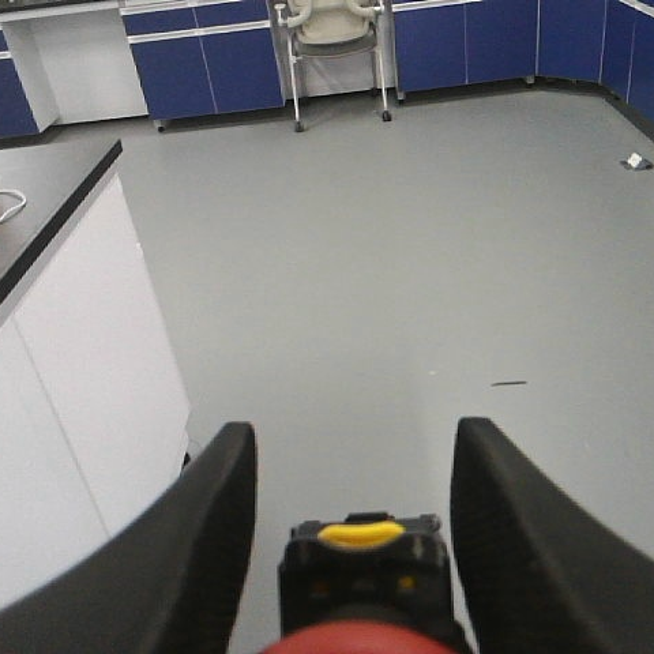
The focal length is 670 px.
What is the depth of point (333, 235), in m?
2.562
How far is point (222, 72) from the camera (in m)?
3.772
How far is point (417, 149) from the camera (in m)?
3.235
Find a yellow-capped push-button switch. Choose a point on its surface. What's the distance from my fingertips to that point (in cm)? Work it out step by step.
Where the fingertips would meet: pixel (358, 466), depth ≈ 12.0 cm
Yellow-capped push-button switch: pixel (375, 534), depth ≈ 11.1 cm
Forward = object depth - fingertip depth = 11.1 - 12.0 = -0.9 cm
Right of the fingertips ≈ 0.3 cm
Down from the fingertips ≈ 0.9 cm
Straight-line distance = sqrt(forward^2 + right^2 + down^2) = sqrt((-0.9)^2 + 0.3^2 + 0.9^2) = 1.3 cm
